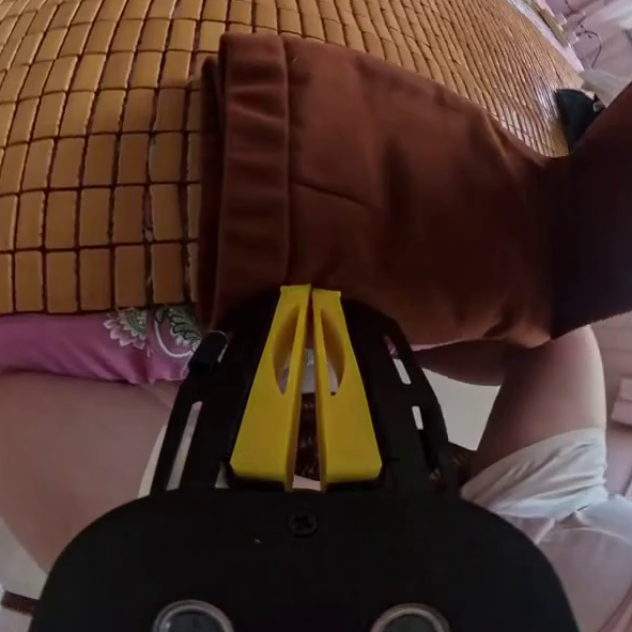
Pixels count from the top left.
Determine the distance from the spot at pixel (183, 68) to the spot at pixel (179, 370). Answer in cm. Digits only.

23.6

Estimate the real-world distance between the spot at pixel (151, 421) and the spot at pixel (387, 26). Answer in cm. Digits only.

50.0

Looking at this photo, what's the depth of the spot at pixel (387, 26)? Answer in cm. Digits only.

25.6

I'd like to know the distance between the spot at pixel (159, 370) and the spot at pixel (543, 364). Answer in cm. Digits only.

49.9

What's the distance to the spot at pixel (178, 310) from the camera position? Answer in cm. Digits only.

18.8

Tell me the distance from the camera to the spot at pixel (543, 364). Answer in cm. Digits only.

38.3

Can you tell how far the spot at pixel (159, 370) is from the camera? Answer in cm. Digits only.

20.2

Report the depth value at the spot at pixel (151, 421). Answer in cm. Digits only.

21.4

